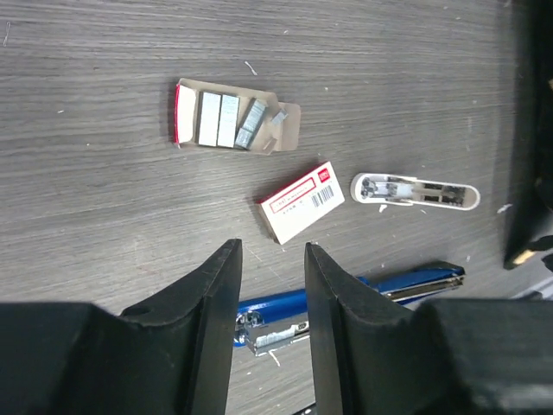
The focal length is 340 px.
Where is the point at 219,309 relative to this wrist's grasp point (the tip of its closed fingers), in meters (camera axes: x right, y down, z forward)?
(-0.015, 0.013, -0.048)

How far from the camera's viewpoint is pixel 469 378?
0.032 meters

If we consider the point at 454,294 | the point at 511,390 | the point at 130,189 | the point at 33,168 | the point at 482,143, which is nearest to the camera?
the point at 511,390

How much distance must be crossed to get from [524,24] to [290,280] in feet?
1.329

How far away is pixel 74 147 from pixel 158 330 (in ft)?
0.607

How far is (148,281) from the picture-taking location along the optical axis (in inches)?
9.22

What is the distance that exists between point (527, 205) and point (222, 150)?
474 mm

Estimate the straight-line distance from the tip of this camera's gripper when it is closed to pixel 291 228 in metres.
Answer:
0.116

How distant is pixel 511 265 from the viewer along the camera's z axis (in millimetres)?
478

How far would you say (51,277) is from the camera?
0.204 m

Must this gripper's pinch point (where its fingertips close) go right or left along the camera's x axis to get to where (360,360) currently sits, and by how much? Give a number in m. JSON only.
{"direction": "right", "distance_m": 0.016}

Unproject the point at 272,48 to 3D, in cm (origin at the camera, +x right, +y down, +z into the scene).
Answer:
(-0.3, -11.6, 24.5)

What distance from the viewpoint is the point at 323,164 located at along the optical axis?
27.0 cm

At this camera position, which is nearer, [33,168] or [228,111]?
[33,168]

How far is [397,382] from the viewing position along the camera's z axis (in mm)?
49

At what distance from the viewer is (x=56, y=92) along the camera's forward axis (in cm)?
18.7

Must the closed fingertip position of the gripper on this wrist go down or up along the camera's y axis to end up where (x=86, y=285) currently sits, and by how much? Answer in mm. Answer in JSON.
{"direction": "down", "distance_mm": 32}

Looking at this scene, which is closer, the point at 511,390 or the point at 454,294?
the point at 511,390

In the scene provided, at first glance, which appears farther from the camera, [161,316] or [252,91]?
[252,91]

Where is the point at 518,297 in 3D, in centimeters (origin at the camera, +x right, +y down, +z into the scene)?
(38.6, 14.2, 53.4)

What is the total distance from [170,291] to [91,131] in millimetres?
153

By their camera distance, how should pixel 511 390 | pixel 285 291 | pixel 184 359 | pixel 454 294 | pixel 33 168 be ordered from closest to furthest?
pixel 511 390, pixel 184 359, pixel 33 168, pixel 285 291, pixel 454 294

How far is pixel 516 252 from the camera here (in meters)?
0.464

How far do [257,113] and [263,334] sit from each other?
163 mm

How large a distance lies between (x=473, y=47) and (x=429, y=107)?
89 mm

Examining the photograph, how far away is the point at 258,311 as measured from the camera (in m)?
0.277

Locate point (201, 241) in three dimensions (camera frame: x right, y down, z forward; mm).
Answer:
(-55, 24, 248)
